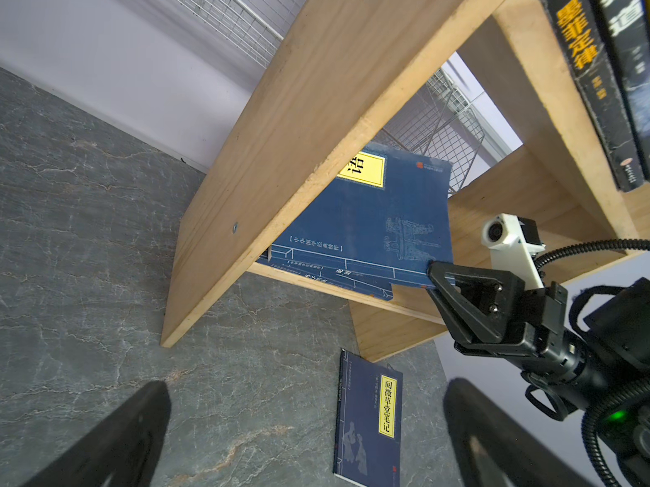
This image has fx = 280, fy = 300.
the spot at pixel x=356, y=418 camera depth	19 in.
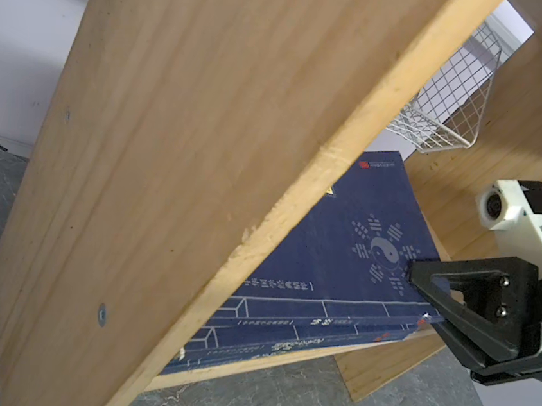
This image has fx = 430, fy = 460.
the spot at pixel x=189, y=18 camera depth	7 in.
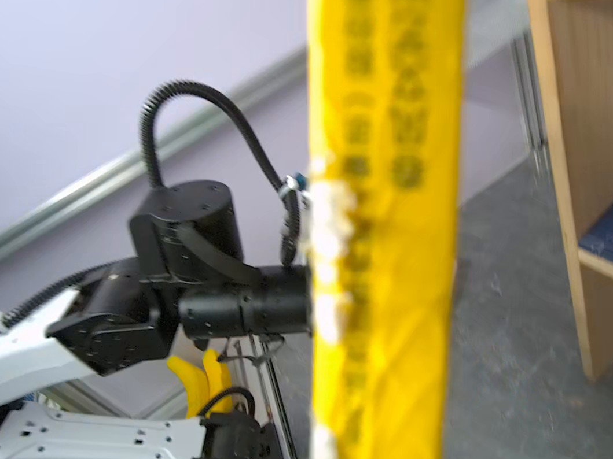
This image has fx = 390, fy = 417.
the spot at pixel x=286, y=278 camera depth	13 in.
